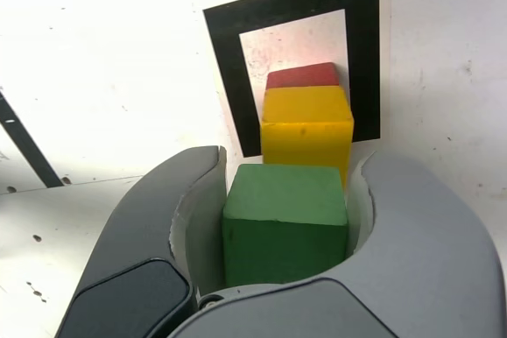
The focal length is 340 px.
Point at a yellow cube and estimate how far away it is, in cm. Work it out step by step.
Pixel: (307, 120)
Opposite edges: (261, 126), (351, 137)
Apparent span = sqrt((351 - 261)**2 + (137 - 126)**2) = 91 px
True span ~ 3.9 cm
Distance from the camera = focal length * true span / apparent span = 340 * 3.9 / 91 = 14.6 cm
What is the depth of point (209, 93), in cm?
23.4
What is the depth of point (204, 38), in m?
0.212
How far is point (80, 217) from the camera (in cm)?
33.5
